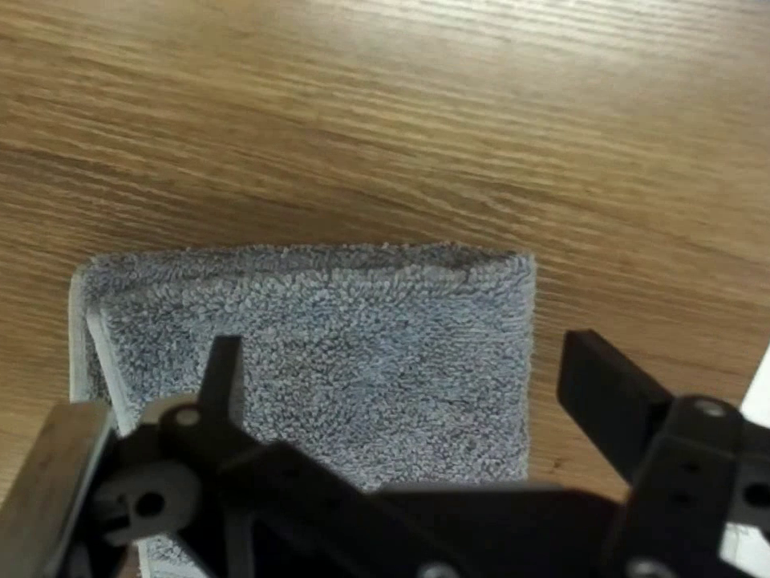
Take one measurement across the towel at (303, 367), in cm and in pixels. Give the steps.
Real size ~ 19.0 cm
Endpoints: (71, 371), (529, 365)
Size in the image = sqrt((529 - 71)**2 + (371 - 365)**2) = 458 px
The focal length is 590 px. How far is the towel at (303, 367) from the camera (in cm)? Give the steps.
Distance from the camera = focal length * real size / size in the image = 590 * 19.0 / 458 = 24.5 cm
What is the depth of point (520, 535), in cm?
8.5
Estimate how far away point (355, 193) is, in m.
0.248
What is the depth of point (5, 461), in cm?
27.5
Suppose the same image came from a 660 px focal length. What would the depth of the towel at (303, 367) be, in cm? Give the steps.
Distance from the camera = focal length * real size / size in the image = 660 * 19.0 / 458 = 27.4 cm
